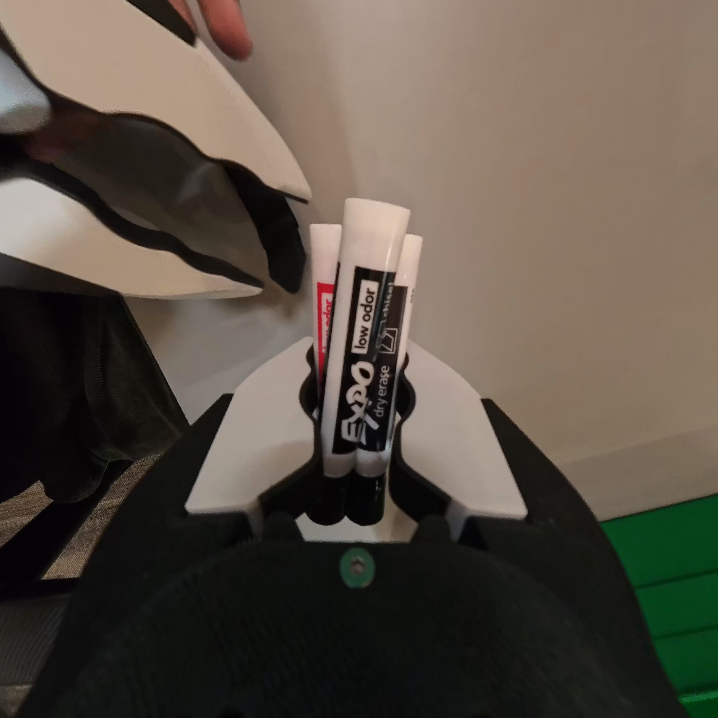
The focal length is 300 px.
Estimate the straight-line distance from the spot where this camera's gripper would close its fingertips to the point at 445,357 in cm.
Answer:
7.6

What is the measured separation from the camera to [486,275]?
179 millimetres

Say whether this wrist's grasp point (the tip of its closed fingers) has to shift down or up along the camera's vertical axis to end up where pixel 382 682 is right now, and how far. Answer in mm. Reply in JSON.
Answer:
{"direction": "down", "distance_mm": 49}

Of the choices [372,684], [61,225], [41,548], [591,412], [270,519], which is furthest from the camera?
[41,548]

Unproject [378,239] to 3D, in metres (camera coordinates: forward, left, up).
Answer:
(0.080, -0.005, 0.032)

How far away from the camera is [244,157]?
106 millimetres

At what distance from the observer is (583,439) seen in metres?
0.217

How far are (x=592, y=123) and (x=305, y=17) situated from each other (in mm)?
149

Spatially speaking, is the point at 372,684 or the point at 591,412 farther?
the point at 591,412

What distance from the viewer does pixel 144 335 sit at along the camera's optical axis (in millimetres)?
191

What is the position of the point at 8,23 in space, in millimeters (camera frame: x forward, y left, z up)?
(69, 81, 77)

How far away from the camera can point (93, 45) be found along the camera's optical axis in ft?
0.252

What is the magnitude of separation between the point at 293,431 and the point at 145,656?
0.154ft

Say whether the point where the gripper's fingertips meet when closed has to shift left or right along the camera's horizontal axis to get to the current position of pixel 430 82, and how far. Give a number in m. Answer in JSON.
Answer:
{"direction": "right", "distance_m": 0.036}

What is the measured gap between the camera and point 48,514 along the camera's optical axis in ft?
1.071

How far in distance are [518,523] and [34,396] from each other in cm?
32.7

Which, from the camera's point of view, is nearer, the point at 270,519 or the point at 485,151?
the point at 270,519

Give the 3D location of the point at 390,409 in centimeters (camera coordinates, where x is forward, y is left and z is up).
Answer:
(10.9, -1.1, -1.8)

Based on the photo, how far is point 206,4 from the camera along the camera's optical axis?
100 mm

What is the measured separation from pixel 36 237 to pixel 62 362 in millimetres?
191

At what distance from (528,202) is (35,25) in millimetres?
195

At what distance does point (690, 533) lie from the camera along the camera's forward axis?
21.1 cm

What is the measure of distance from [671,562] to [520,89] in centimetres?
30.0

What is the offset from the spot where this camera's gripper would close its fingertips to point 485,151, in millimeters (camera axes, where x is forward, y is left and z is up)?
(12, -67, 102)

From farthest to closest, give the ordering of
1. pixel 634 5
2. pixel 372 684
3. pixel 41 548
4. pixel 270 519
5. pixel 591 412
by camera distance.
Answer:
pixel 41 548, pixel 591 412, pixel 634 5, pixel 270 519, pixel 372 684

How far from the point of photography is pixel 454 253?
175mm

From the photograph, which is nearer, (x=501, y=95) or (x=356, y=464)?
(x=356, y=464)
